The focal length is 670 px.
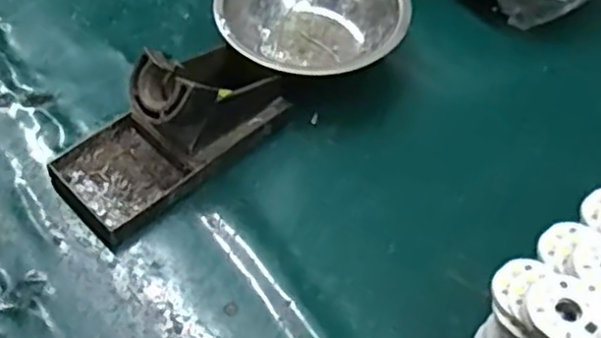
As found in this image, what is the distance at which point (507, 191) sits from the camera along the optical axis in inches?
17.17

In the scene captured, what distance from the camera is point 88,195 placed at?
0.40m

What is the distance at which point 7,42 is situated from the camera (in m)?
0.48

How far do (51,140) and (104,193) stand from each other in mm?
62

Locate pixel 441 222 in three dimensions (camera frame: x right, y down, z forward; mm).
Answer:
(82, 32, 414)

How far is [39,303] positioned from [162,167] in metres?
0.11

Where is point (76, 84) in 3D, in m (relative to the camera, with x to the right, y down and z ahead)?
(-0.158, -0.059, 0.455)

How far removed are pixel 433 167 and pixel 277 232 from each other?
0.11m

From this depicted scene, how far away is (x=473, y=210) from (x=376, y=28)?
14.8 cm

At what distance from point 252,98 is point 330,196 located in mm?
79

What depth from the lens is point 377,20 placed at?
19.14 inches

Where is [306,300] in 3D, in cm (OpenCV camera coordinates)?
(0.2, 7.2, 37.0)

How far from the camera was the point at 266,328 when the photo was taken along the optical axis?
1.166 feet

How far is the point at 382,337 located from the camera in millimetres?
364

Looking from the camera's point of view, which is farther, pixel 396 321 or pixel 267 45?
pixel 267 45

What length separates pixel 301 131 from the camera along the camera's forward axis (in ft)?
1.46

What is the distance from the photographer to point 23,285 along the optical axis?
360 millimetres

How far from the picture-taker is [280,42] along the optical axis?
19.31 inches

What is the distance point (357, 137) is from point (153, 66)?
0.14 m
